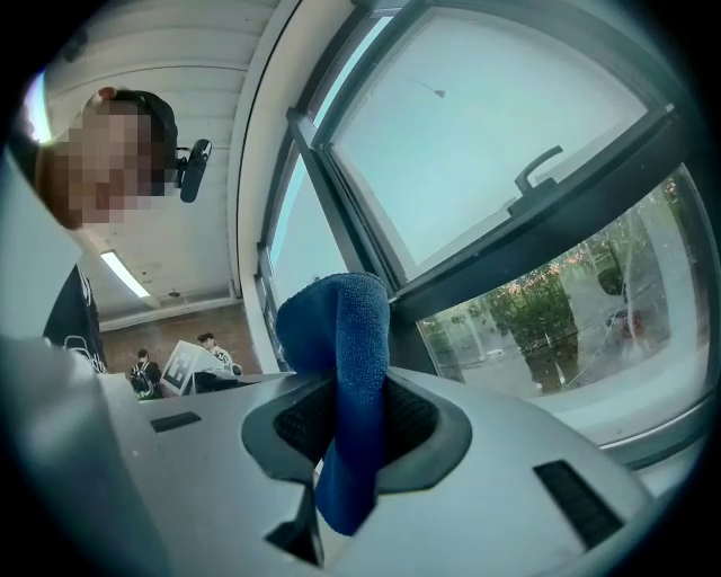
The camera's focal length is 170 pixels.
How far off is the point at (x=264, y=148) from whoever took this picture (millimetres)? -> 1060 mm.
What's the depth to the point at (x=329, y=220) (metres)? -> 0.603 m.
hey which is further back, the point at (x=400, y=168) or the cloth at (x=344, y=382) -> The point at (x=400, y=168).
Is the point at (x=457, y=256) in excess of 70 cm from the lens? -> No.
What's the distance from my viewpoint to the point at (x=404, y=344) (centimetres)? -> 47.3 cm.
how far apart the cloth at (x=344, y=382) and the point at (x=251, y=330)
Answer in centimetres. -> 311.6 cm.
